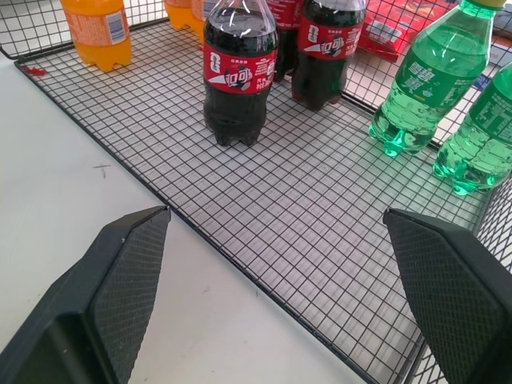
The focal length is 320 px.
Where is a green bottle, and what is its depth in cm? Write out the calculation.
Pixel: (446, 58)
Edges: (409, 49), (465, 92)
Size in the image = √((465 − 409)² + (92 − 49)²) = 71 px
True size ≈ 6.0 cm
Distance from the camera = focal length × true size / size in the image = 320 × 6.0 / 71 = 27.0 cm
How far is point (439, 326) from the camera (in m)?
0.073
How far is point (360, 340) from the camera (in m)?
0.212
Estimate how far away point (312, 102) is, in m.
0.358
